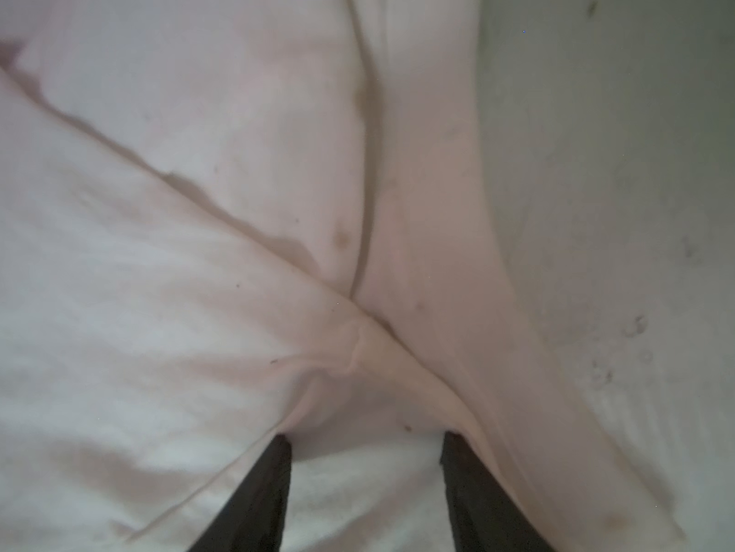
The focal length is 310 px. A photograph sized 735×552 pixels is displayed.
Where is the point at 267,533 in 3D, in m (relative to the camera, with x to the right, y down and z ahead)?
(-0.023, 0.056, 0.072)

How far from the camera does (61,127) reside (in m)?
0.092

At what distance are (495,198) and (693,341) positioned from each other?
0.060 metres

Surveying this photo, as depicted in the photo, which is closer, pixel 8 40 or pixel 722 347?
pixel 722 347

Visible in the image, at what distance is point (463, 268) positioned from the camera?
90 mm

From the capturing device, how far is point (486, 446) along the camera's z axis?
0.300ft

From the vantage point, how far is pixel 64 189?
9.2 cm

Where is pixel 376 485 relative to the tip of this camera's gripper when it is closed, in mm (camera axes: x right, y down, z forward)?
(5, 12, 4)

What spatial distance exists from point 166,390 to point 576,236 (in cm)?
12.7

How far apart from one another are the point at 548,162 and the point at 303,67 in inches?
2.71

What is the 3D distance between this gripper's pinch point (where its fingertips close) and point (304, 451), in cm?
1.7

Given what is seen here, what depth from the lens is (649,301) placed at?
0.267 ft

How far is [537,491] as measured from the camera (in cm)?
9.1

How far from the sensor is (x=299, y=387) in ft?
0.308

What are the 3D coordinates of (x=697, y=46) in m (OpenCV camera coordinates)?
(0.075, -0.049, 0.072)

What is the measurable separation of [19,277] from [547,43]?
0.166 meters

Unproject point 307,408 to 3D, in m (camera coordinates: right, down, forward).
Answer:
(-0.019, 0.038, 0.094)

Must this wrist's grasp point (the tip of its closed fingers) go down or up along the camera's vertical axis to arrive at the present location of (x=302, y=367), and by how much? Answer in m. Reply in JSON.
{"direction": "up", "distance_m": 0.024}

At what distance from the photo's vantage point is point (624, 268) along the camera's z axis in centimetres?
8.1

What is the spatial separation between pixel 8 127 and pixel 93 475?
0.107 meters

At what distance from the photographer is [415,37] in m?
0.081

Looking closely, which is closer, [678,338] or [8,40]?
[678,338]

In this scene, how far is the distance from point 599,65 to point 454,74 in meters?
0.034

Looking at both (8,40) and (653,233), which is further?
(8,40)

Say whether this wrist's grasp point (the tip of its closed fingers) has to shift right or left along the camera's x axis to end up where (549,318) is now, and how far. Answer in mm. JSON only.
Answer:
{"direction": "right", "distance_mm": 53}
